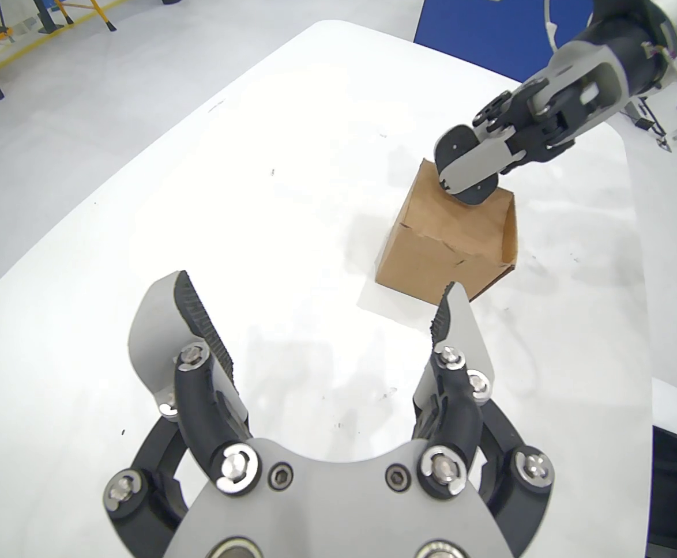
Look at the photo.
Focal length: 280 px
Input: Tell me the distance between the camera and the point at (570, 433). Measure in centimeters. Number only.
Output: 21.6
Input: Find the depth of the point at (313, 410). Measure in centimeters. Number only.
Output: 20.7
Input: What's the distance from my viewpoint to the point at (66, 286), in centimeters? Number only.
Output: 22.8
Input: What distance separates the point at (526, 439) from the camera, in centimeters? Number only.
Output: 21.1
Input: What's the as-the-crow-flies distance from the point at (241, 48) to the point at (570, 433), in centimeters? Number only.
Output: 236.7
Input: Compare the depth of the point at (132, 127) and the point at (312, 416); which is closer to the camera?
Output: point at (312, 416)
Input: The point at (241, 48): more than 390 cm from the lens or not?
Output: no
